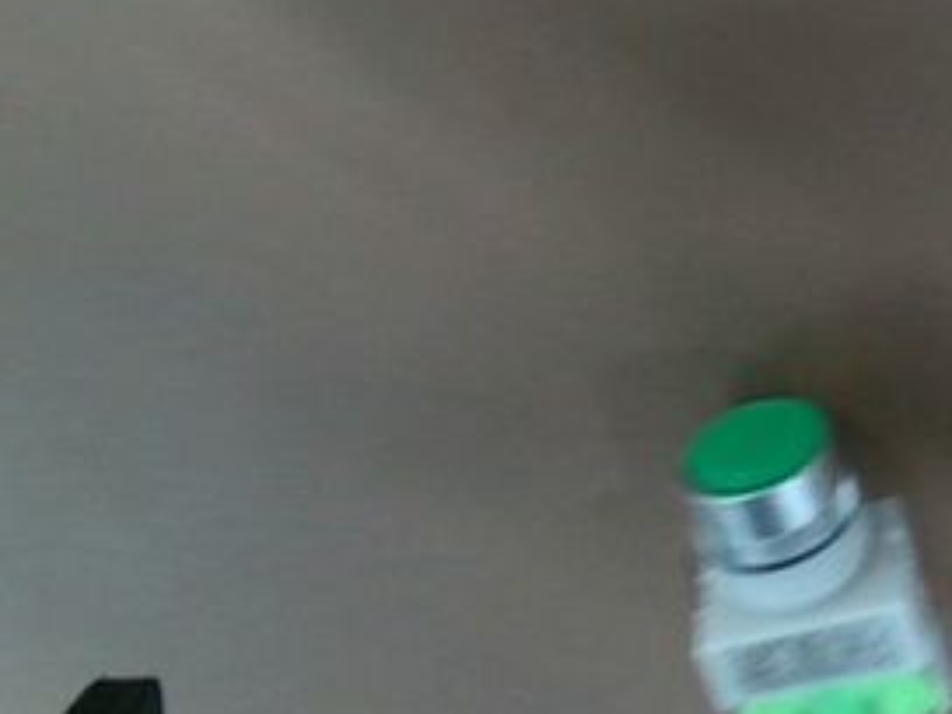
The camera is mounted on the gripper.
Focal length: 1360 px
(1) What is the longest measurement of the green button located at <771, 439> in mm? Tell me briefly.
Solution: The overall length of the green button located at <771, 439> works out to 25 millimeters.
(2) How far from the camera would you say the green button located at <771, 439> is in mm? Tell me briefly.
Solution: From the viewpoint of this photo, the green button located at <771, 439> is 224 millimeters away.
